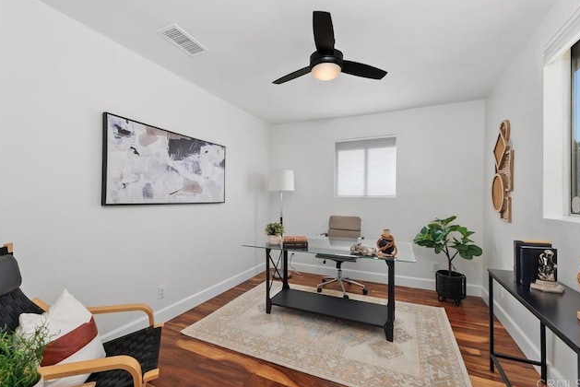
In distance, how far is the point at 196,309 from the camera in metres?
2.97

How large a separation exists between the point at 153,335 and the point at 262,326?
1.15 m

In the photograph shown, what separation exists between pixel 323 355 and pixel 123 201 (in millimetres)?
2179

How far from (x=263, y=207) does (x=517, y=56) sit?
3.70 metres

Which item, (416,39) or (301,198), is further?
(301,198)

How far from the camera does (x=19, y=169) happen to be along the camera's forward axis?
5.47ft

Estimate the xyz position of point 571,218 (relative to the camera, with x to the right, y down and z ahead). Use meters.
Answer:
(1.88, 0.17, 1.71)

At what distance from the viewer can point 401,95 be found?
3.29m

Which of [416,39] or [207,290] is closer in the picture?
[416,39]

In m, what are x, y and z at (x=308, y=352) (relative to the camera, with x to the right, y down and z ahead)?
(0.16, 1.34, 2.15)

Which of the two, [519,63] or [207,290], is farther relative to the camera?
[207,290]

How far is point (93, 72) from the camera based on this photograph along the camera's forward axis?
2.07 metres

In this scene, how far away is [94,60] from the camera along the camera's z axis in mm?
2077

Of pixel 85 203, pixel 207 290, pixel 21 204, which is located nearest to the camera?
pixel 21 204

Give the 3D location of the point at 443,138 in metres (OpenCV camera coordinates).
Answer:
(2.18, -0.78, 3.64)

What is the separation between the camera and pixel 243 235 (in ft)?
13.1

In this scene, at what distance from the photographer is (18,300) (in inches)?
56.0

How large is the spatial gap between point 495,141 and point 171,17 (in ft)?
11.6

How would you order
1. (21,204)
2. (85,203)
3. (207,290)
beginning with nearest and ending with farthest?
(21,204), (85,203), (207,290)

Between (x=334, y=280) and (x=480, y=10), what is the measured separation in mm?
3183

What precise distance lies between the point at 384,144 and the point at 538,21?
220cm

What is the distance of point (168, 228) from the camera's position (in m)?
2.73

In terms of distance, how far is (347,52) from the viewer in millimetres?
2351
